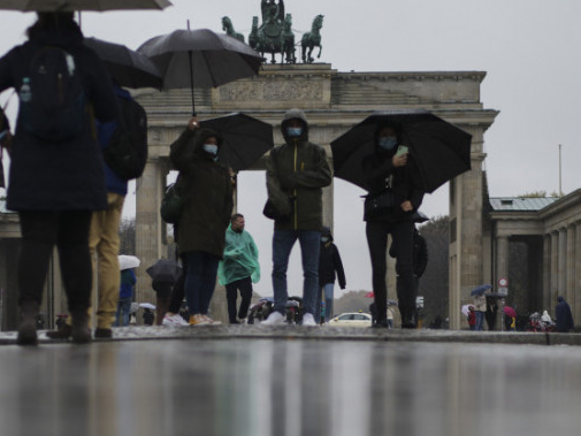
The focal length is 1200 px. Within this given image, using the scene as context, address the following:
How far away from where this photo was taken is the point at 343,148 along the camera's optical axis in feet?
40.2

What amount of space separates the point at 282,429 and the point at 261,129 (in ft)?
32.9

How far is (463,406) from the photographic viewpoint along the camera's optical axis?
423 cm

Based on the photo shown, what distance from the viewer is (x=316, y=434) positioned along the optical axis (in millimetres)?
3443

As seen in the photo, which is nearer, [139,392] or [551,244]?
[139,392]

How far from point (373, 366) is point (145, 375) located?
51.9 inches

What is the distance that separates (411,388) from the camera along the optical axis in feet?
16.2

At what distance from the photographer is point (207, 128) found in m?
11.3

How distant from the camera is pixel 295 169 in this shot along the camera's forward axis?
11.5 metres

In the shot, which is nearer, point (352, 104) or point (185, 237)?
point (185, 237)

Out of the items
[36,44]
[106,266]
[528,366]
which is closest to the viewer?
[528,366]

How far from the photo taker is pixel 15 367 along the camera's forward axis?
5799mm

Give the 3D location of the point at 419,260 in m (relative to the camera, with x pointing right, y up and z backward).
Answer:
(1.36, -0.45, -12.87)

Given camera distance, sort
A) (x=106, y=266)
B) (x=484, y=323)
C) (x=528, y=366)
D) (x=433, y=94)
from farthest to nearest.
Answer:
(x=433, y=94) → (x=484, y=323) → (x=106, y=266) → (x=528, y=366)

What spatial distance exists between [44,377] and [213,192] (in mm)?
5466

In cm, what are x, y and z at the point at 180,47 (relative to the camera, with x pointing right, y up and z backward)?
(-113, 174, -1234)

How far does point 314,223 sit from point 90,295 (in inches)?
152

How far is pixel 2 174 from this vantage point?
1066 cm

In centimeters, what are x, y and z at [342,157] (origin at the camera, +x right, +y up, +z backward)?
(52, 62, -1225)

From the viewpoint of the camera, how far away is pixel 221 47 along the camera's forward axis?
41.2ft

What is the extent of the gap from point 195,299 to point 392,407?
675 centimetres

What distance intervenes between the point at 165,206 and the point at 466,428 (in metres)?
7.41

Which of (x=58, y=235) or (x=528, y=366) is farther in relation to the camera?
(x=58, y=235)
